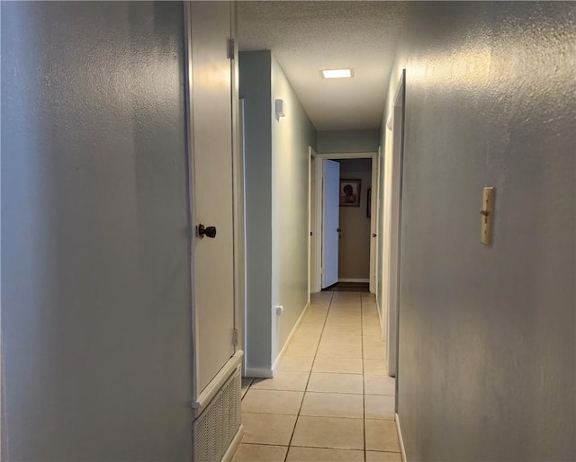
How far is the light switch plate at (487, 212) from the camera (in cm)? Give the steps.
Endpoints: (488, 186), (485, 245)
Real span ≈ 12.0 cm
Span in pixels = √((488 − 485)² + (245 − 186)²) = 59 px
Focal length ≈ 420 px
Distance = focal length × real span ÷ span in pixels = 420 × 12.0 ÷ 59 = 85.4 cm
